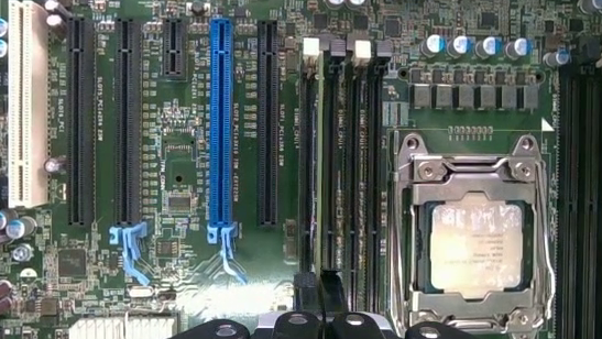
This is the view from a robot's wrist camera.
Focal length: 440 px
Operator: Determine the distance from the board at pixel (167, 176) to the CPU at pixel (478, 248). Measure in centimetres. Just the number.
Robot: 14.6
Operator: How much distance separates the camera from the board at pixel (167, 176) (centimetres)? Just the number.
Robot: 19.6
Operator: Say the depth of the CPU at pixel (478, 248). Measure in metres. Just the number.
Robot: 0.199
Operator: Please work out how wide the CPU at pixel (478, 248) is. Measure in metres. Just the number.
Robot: 0.044
